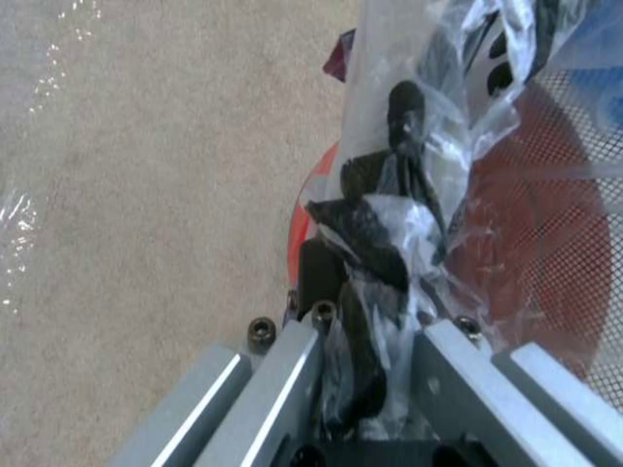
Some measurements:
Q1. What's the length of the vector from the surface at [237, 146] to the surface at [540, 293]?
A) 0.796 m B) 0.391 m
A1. B) 0.391 m

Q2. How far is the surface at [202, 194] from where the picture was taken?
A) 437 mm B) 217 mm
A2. A) 437 mm

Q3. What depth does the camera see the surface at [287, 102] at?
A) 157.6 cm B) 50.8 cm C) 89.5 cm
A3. B) 50.8 cm

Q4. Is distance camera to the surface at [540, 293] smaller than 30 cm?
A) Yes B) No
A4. A) Yes

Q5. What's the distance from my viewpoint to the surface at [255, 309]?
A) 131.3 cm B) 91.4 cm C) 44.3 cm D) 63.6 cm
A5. C) 44.3 cm

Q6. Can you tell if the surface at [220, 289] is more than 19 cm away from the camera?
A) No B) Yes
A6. B) Yes

